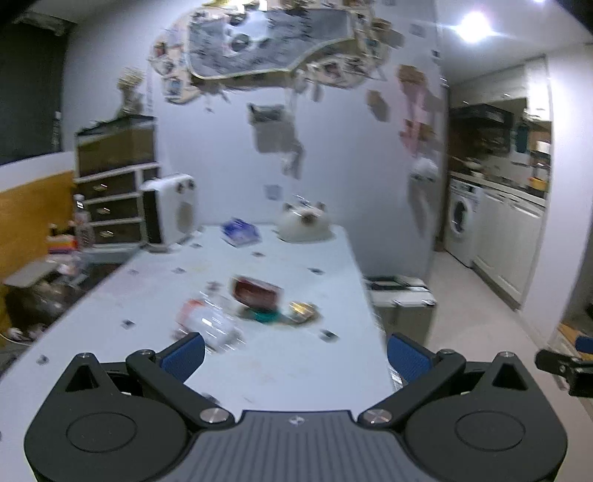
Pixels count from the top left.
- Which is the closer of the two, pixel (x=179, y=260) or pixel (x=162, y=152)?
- Going with pixel (x=179, y=260).
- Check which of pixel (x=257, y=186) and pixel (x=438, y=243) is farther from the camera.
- Pixel (x=438, y=243).
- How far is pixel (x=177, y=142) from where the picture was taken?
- About 97.3 centimetres.
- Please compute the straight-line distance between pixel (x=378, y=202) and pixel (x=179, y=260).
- ~75.4 centimetres
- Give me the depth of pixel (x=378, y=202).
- Roughly 103.0 centimetres from the viewpoint.
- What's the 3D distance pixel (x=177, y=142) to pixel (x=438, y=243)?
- ~302.6 centimetres
